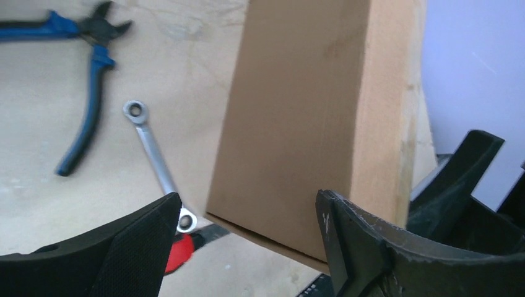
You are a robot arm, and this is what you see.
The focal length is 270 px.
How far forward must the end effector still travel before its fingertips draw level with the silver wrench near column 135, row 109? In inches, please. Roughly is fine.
5
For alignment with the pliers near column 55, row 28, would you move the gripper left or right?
left
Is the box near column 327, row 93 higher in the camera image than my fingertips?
yes
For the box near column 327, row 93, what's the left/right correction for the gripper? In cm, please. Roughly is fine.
5 to the right
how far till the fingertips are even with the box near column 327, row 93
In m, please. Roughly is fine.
0.07
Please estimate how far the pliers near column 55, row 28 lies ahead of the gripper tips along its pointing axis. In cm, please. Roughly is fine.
12
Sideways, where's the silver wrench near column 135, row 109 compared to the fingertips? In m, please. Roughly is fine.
0.12 to the left
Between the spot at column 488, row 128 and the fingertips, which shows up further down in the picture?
the fingertips
